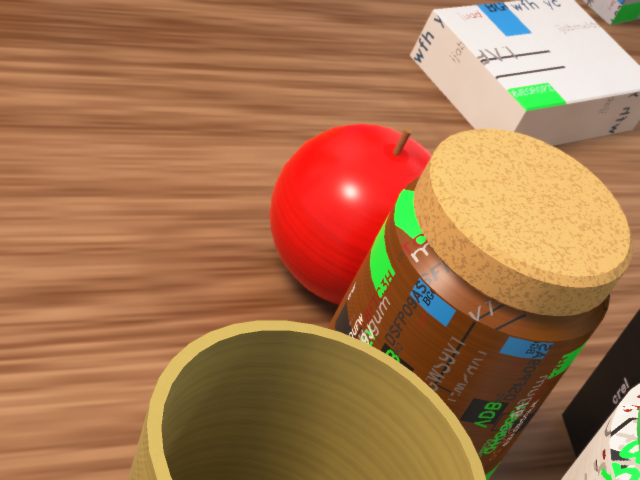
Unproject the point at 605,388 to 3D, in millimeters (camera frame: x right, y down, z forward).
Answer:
(96, 50, 497)

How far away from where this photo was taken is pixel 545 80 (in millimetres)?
628

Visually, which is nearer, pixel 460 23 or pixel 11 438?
pixel 11 438

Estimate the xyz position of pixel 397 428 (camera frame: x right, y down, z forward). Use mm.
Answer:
(18, 44, 341)

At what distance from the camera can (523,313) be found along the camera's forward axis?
1.256ft

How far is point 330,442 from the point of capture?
0.351 metres

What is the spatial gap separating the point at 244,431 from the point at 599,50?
14.52 inches

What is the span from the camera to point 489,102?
2.037 ft

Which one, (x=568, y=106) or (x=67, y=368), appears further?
(x=568, y=106)

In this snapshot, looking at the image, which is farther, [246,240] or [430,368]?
[246,240]

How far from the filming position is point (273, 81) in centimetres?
60.3

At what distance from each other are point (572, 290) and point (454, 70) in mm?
271

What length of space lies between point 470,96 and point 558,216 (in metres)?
0.243

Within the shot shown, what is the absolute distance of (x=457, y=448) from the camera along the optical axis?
12.89 inches

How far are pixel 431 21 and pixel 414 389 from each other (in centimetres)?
33.2

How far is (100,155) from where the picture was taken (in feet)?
1.741

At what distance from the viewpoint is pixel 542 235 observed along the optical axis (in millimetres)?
383
